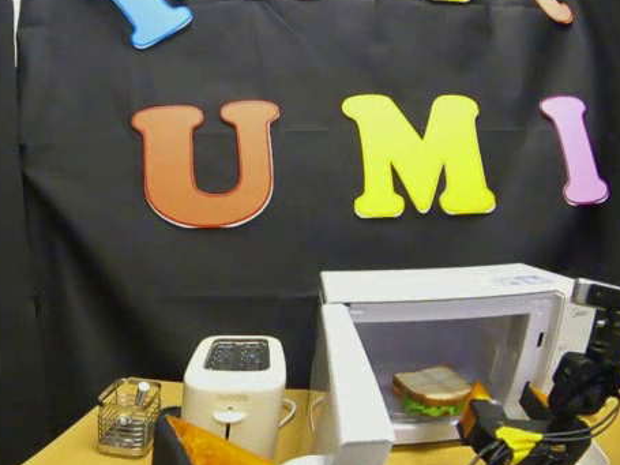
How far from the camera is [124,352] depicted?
906 millimetres

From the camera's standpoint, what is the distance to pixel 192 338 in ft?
2.995

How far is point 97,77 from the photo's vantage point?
87.3cm

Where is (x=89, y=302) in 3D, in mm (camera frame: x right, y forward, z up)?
(-488, 877, -184)

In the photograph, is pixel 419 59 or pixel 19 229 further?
pixel 419 59

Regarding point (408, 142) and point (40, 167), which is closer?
point (40, 167)

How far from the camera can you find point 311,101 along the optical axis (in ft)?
3.179

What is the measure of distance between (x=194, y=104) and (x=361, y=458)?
2.921 feet

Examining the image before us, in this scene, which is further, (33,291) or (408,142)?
(408,142)

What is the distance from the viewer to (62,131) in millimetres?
848

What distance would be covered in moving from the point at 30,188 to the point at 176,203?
13.67 inches

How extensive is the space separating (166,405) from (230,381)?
0.912 feet

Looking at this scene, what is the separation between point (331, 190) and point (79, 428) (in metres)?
0.730

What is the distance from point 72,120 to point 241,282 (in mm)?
570

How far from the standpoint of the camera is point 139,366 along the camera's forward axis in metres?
0.912

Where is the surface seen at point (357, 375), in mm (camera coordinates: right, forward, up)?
(45, 321, -118)

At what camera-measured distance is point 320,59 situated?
0.977m

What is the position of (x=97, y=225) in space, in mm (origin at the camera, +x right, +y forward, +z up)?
(-460, 865, 18)

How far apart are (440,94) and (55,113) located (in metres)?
0.946

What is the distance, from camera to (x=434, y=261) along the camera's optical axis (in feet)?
3.271

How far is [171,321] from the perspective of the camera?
90.3 centimetres
